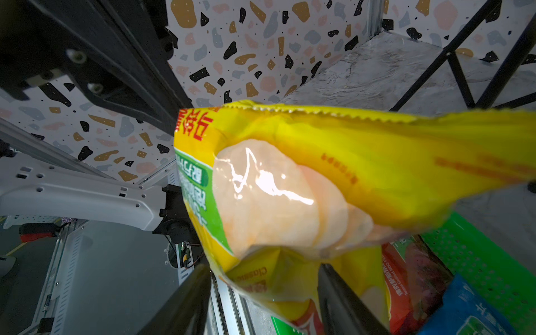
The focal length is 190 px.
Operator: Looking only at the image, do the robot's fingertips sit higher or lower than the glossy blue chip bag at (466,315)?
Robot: Higher.
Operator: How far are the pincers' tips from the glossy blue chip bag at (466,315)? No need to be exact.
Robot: Approx. 10 inches.
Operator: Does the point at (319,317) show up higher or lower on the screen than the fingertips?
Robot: Lower.
